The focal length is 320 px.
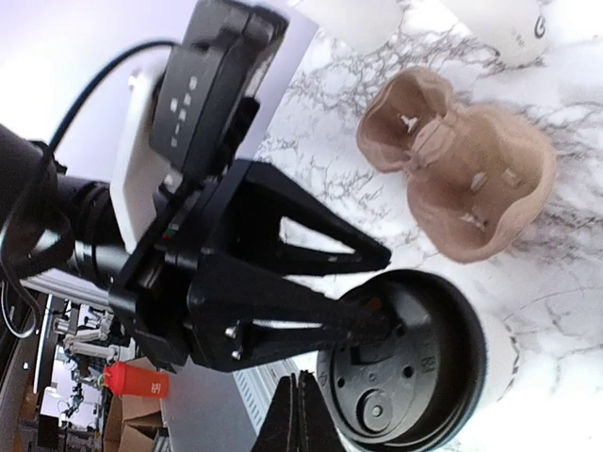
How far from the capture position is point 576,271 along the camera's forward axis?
0.150m

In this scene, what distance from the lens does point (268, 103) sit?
0.686m

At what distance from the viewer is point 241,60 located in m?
0.070

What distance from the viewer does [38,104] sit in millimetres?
508

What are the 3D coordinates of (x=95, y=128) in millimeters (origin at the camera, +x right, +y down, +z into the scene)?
(-421, -201, 584)

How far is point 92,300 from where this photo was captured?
69.7 centimetres

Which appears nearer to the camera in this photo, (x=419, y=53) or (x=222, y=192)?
(x=222, y=192)

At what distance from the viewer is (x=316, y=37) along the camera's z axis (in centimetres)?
63.4

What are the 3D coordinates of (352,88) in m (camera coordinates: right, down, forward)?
(0.085, -0.195, 0.440)

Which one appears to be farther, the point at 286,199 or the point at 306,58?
the point at 306,58

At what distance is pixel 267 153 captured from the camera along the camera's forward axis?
0.634 meters

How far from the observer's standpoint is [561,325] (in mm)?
148

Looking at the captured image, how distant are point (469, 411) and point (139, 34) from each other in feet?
2.463

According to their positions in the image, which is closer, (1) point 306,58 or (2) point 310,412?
(2) point 310,412

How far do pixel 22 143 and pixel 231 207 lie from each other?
9.9cm

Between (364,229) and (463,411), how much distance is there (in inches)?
9.82

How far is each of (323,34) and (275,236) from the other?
1.962ft

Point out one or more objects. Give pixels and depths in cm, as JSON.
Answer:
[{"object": "carrier", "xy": [462, 180], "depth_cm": 23.4}, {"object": "coffee", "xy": [415, 368], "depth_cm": 10.7}]
